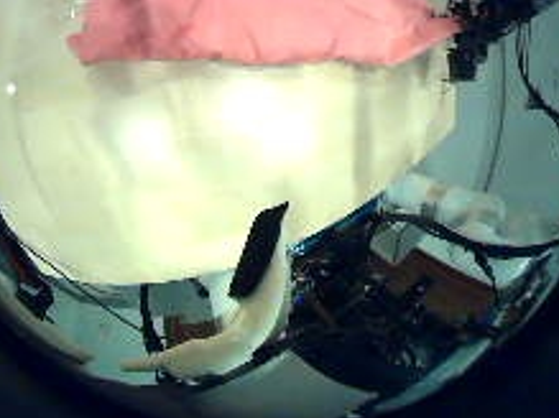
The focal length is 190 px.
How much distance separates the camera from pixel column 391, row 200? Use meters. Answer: I'd estimate 0.515 m.
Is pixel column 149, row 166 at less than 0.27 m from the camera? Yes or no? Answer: Yes
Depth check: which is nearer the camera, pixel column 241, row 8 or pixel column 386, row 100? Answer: Going with pixel column 241, row 8.
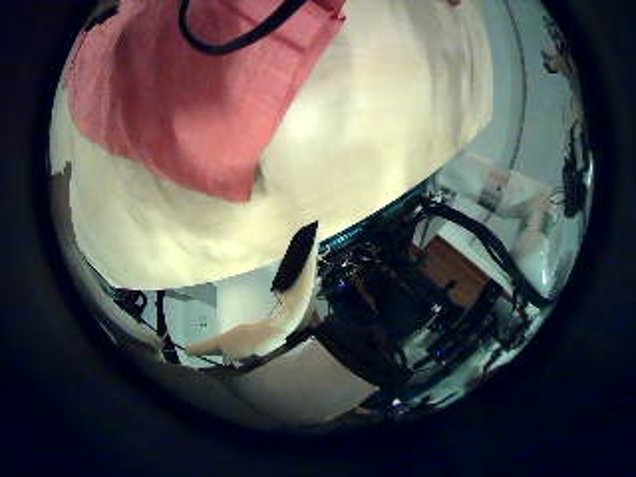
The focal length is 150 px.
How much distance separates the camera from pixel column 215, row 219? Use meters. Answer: I'd estimate 0.100 m.
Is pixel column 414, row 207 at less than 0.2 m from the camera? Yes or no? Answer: No
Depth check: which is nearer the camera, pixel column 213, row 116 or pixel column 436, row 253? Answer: Going with pixel column 213, row 116.
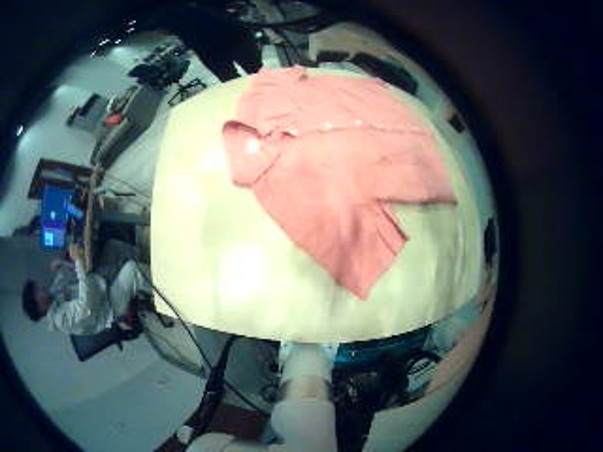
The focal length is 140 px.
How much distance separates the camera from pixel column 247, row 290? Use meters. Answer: I'd estimate 0.273 m.
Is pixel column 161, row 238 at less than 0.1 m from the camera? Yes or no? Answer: No
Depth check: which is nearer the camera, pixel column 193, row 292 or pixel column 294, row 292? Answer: Going with pixel column 294, row 292.
